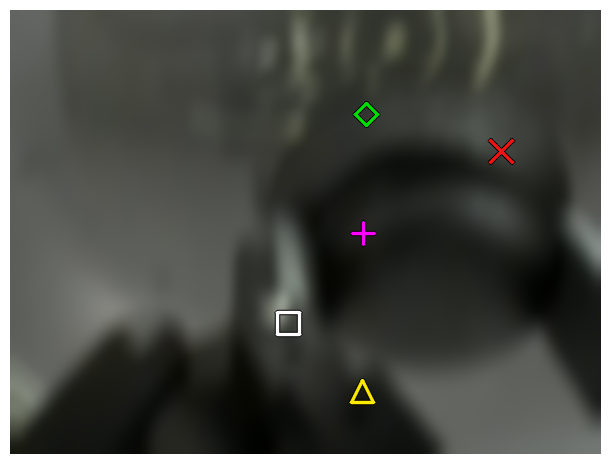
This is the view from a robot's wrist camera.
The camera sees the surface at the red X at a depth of 163 millimetres.
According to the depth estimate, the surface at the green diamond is 163 millimetres from the camera.
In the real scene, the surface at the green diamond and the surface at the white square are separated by 55 millimetres, point to point.
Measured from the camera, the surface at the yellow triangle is 102 millimetres away.
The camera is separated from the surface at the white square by 125 millimetres.
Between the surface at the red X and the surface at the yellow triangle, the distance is 76 millimetres.
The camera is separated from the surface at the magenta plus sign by 151 millimetres.
